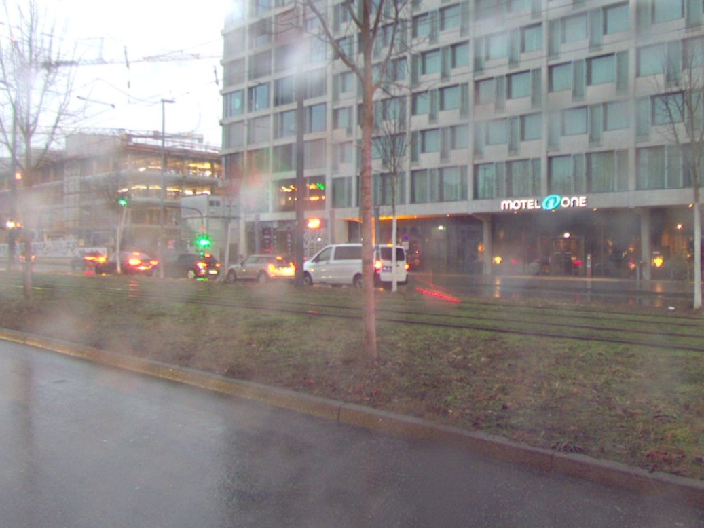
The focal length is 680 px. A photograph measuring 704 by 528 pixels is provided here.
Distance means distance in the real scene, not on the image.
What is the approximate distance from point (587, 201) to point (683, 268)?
21.6 ft

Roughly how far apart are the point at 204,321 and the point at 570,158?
31.9 m

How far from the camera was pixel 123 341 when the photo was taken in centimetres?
1038

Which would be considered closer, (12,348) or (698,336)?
(698,336)

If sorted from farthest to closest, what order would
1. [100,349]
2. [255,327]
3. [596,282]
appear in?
[596,282] > [255,327] > [100,349]

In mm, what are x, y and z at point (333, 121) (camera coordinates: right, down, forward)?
(-1393, -11443, 55808)

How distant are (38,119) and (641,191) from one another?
31671 millimetres

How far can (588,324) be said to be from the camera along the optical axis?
38.3 ft

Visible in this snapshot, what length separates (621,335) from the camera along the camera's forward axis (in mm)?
9760

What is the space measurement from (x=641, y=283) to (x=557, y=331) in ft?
98.9

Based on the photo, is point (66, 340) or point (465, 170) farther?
point (465, 170)

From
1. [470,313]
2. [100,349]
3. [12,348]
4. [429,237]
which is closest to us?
[100,349]

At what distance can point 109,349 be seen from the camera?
908cm

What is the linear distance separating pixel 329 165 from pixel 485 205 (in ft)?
53.1

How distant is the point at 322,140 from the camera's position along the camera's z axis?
5979cm

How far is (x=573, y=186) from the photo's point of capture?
40.0 meters

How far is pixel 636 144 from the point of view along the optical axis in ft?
121

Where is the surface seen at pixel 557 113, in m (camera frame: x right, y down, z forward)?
(12.76, -9.06, 40.64)

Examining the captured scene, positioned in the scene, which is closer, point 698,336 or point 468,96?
point 698,336

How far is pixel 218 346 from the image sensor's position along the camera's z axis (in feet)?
31.1

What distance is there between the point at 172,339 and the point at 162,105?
86.3ft

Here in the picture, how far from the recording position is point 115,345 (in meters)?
9.32

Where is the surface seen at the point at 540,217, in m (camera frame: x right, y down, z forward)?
(12.57, -2.97, 43.78)
